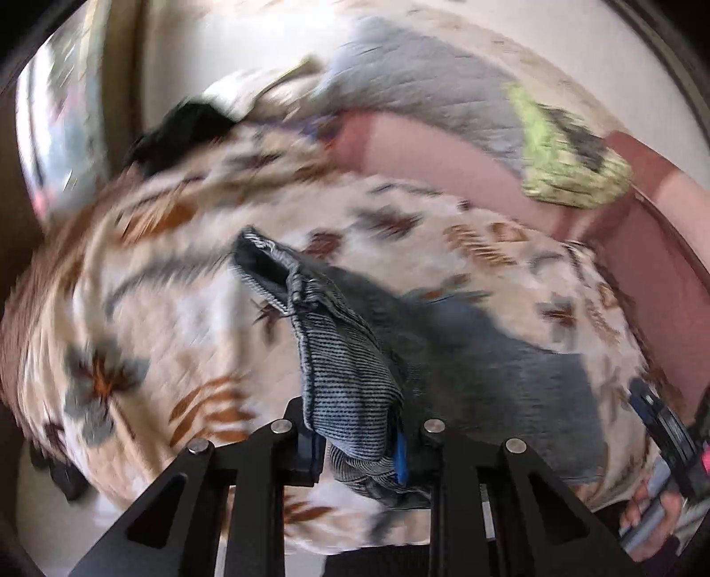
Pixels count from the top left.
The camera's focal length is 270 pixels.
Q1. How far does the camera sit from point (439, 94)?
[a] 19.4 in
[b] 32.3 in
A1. a

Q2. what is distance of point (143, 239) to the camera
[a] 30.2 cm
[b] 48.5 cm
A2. a

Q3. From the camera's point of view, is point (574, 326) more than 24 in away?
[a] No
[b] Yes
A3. a

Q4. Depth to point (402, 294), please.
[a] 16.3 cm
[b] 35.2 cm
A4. b

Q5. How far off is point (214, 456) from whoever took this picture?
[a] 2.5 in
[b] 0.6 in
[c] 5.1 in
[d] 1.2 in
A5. a

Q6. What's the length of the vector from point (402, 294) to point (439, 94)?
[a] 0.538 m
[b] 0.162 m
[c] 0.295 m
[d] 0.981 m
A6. a

